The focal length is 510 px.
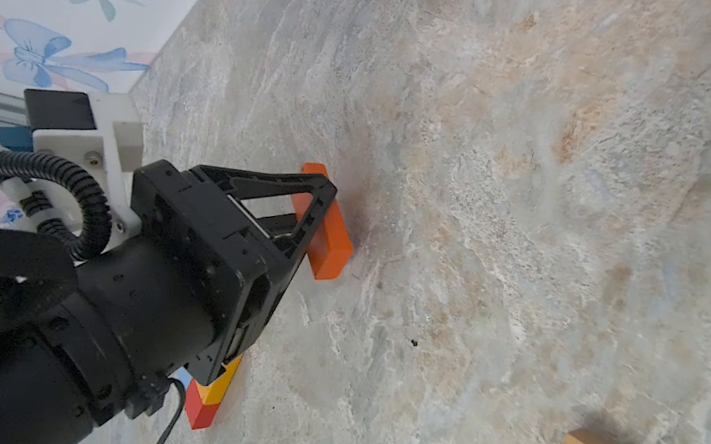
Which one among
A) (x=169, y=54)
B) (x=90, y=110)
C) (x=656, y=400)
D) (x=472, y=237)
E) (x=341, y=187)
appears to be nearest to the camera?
(x=656, y=400)

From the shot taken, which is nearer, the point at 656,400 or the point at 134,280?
the point at 656,400

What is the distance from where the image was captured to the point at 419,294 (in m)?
0.276

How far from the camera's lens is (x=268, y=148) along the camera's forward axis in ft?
1.415

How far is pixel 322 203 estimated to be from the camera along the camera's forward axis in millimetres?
297

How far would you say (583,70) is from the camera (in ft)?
0.692

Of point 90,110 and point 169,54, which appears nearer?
point 90,110

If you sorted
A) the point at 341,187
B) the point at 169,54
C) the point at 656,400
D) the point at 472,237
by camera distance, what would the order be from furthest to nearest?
the point at 169,54, the point at 341,187, the point at 472,237, the point at 656,400

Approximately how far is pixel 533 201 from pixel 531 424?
0.094 m

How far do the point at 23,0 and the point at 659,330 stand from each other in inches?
27.91

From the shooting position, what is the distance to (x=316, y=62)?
38.6cm

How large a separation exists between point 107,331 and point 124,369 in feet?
0.051

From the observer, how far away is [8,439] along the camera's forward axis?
0.631ft

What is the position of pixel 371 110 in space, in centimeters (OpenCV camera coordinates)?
(1.3, -6.4, 32.8)

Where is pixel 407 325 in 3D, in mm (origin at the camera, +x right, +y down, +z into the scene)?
(30, 54, 279)

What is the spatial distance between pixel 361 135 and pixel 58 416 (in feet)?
0.675

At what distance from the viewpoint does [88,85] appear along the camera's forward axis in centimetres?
79.4

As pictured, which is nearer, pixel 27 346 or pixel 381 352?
pixel 27 346

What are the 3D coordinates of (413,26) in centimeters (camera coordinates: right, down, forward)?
(3.7, -10.6, 30.6)

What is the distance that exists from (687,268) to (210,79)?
470 millimetres

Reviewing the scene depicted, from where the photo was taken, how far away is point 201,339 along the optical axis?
24.3 centimetres

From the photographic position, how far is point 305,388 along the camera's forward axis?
0.351 meters

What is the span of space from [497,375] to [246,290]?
11.7 cm
